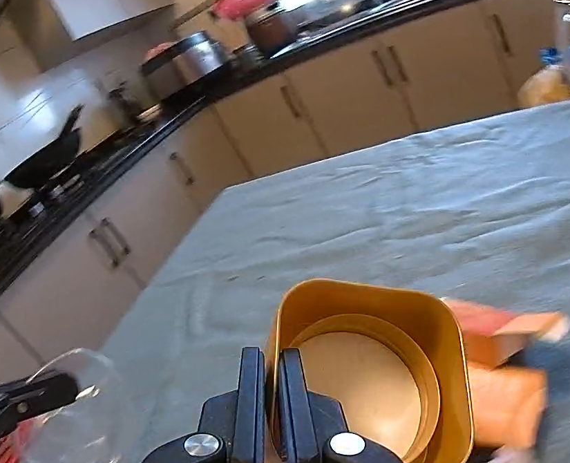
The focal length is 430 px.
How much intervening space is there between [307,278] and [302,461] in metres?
0.305

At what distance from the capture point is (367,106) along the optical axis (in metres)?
1.422

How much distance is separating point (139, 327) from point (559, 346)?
398 mm

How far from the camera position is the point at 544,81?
2.205ft

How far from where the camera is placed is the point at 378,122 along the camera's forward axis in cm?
144.5

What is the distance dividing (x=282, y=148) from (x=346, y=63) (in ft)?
1.442

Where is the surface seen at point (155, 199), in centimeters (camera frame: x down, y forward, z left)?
(-10.5, 131.6, 41.6)

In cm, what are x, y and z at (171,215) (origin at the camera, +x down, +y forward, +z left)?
(-5.3, 136.7, 37.3)

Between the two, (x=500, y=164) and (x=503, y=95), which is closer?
(x=500, y=164)

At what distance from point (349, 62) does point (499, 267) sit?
1.228m

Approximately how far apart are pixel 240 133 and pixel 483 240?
145.4cm

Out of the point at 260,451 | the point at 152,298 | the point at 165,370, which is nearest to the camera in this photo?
the point at 260,451

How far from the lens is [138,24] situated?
190.0 cm

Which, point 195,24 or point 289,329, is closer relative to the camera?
point 289,329

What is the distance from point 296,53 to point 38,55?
110.0cm

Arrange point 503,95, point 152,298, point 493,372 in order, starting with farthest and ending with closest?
1. point 503,95
2. point 152,298
3. point 493,372

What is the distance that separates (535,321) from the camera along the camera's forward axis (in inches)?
7.16

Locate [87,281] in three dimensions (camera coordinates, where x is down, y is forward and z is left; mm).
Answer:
(133, 1051, 532)

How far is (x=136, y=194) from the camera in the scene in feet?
4.119

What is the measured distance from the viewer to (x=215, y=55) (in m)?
1.632

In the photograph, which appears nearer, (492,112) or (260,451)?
(260,451)

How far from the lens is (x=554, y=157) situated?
1.135 feet

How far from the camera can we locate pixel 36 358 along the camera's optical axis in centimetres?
87.5
